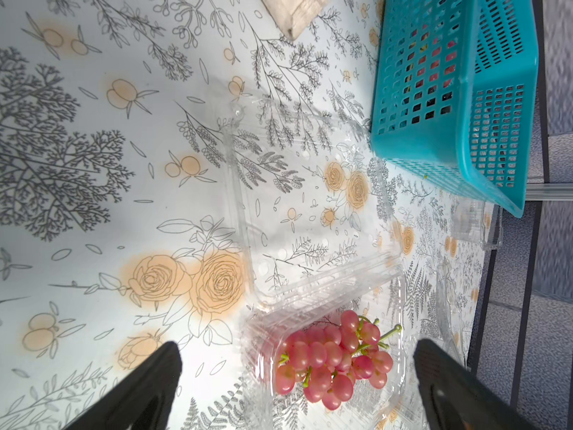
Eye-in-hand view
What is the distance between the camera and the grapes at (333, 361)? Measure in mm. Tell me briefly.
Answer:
The camera is 209 mm from the grapes at (333, 361).
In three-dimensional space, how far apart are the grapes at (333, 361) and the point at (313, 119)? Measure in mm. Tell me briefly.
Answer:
About 201 mm apart.
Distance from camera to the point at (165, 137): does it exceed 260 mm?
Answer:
No
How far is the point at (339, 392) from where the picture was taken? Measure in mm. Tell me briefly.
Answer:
I'd say 210 mm.
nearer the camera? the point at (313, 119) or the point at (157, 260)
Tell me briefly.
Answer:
the point at (157, 260)
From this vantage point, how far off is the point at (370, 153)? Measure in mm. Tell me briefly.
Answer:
It's 280 mm away.
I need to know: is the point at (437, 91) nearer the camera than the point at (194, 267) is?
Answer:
No
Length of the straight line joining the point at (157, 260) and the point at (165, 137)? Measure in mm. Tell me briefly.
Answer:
~68 mm
